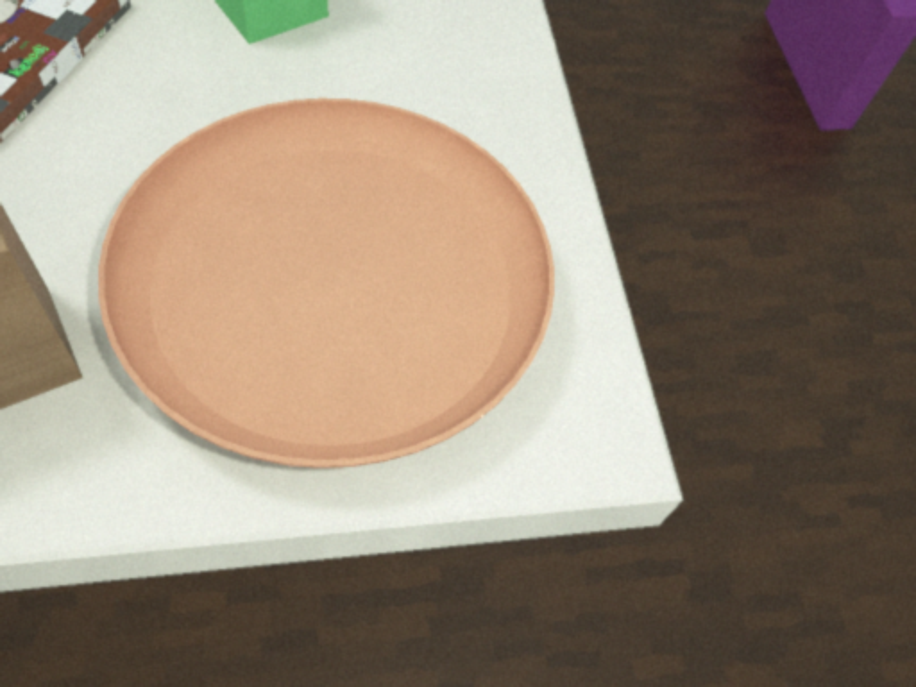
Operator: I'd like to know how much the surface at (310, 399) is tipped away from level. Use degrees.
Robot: 0 degrees
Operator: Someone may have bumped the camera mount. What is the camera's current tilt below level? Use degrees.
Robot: 58 degrees
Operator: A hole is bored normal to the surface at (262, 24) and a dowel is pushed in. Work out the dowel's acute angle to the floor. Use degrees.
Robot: 0 degrees
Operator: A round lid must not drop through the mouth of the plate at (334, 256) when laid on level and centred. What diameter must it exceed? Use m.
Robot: 0.153 meters
